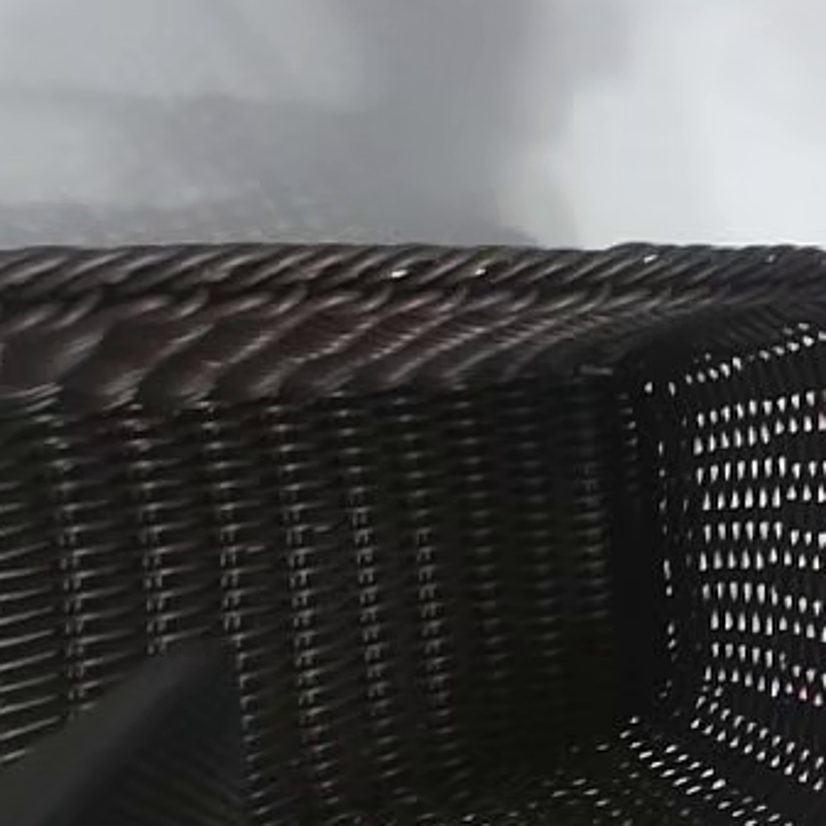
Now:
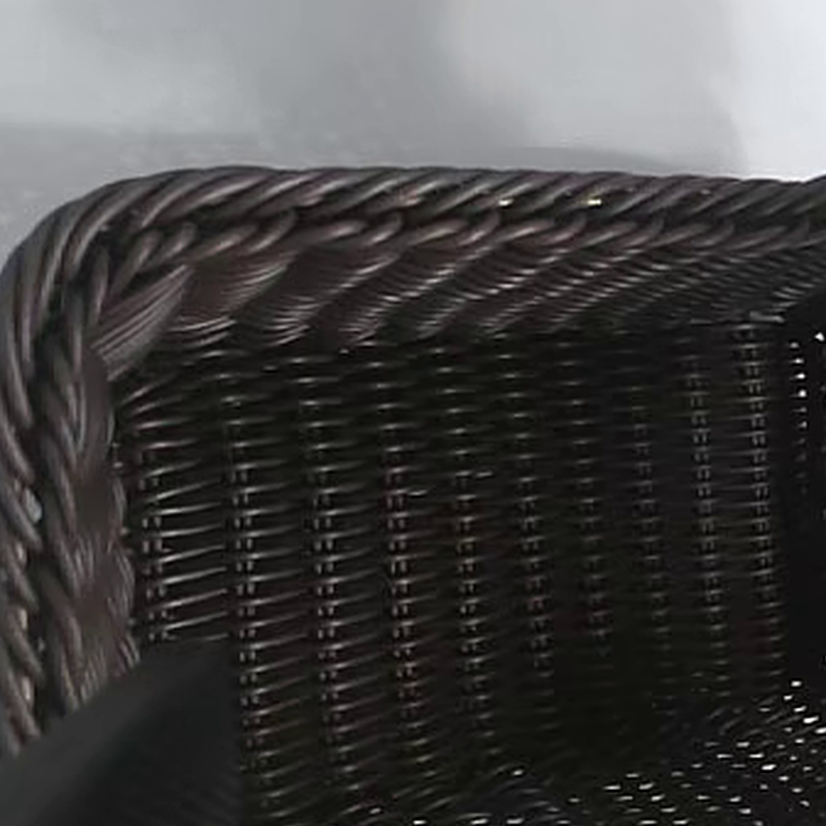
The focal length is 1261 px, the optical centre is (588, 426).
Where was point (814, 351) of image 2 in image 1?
[644, 401]
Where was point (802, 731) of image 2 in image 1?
[637, 766]
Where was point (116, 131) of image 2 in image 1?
out of view
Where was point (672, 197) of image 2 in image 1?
[477, 266]
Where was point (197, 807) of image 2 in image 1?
on the gripper
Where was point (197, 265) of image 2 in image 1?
[5, 341]
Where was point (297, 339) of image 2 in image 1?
[127, 403]
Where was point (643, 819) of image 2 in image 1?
out of view
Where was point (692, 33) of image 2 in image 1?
[519, 102]
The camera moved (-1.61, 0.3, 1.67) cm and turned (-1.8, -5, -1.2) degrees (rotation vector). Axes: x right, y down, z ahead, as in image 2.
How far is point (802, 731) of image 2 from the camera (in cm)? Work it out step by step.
Match in image 1: (637, 766)
Lens distortion: small
Without the rotation = (637, 766) rotated by (1.8, 5, 1.2) degrees = (740, 728)
Disparity in x = 740 − 802 = -62 px
Pixels from centre = 740 − 588 = 152 px
Depth = (focal length × move right − pixels from centre × move ahead) ÷ disparity = (1261 × (-1.61) − 152 × 1.67) ÷ (-62) = (-2030.21 − 253.84) ÷ (-62) = -2284.05 ÷ (-62) = 36.8 cm
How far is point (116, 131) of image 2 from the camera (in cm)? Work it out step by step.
Match in image 1: out of view, so can't triangulate
Depth by eye ≈ 29.5 cm
